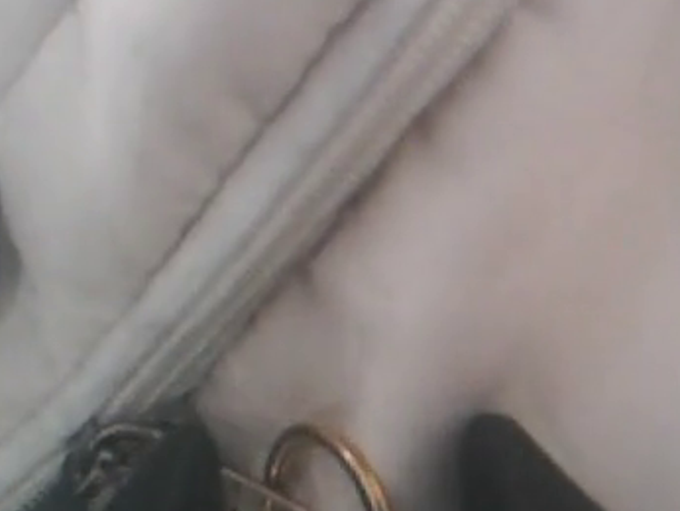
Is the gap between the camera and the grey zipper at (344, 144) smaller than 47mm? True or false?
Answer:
false
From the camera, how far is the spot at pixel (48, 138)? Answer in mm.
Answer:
Somewhere near 105mm.
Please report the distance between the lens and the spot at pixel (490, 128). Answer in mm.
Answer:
It's about 99mm away.
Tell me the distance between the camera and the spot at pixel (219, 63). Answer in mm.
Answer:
It's roughly 94mm from the lens.
